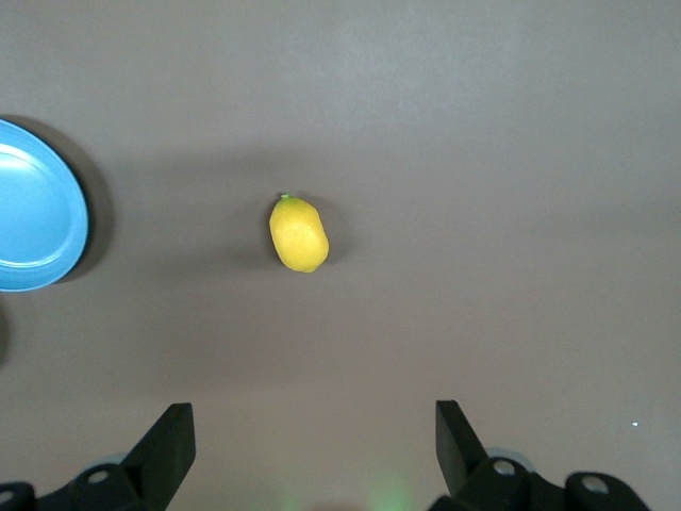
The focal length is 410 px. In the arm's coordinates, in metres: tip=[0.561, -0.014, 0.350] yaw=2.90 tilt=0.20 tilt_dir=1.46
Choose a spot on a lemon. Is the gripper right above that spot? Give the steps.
Lemon: pixel (299, 236)
Where the gripper would land: (322, 221)
Error right in the picture ≈ -0.025 m
Error up in the picture ≈ -0.010 m
Picture right, in the arm's axes = (cos(yaw), sin(yaw)) = (cos(2.90), sin(2.90)) = (-0.971, 0.239)
Picture up, in the arm's axes = (-sin(yaw), cos(yaw)) = (-0.239, -0.971)
Move = error right · picture right + error up · picture up = -0.025 · (-0.971, 0.239) + (-0.010) · (-0.239, -0.971) = (0.027, 0.004) m
Goal = tip + move = (0.561, -0.014) + (0.027, 0.004) = (0.588, -0.010) m
Length of the move = √(0.027² + 0.004²) = 0.027 m
Lined up (within 0.02 m)? 0.027 ≥ 0.02, so no
